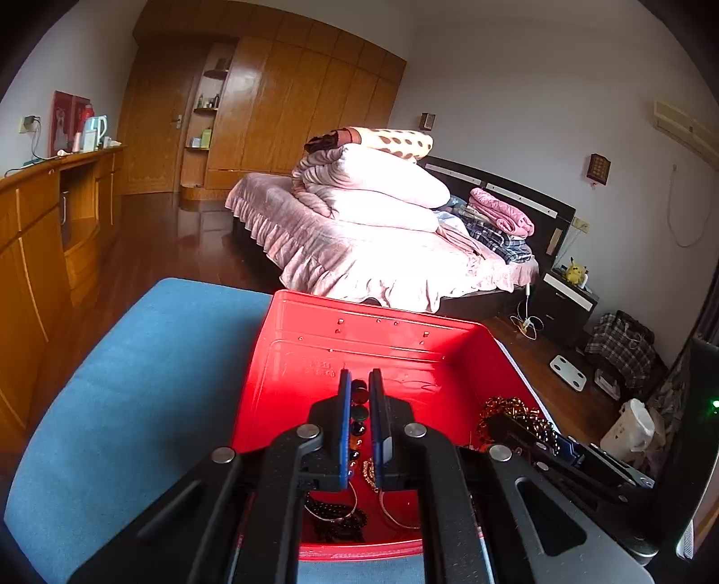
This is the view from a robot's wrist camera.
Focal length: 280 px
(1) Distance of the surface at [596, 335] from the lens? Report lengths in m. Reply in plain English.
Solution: Estimated at 1.52 meters.
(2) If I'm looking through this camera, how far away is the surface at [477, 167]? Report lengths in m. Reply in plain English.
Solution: That's 2.43 meters.
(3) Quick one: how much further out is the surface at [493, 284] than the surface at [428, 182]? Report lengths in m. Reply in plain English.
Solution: It's 0.34 meters farther away.
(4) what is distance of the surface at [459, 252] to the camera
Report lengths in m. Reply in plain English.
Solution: Depth: 1.26 meters.
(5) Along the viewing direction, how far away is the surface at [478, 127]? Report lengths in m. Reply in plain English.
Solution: 2.31 meters.
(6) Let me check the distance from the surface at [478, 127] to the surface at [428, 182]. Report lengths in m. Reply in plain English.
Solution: Straight line: 1.98 meters.
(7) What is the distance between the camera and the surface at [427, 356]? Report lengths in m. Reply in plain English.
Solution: Around 0.33 meters.
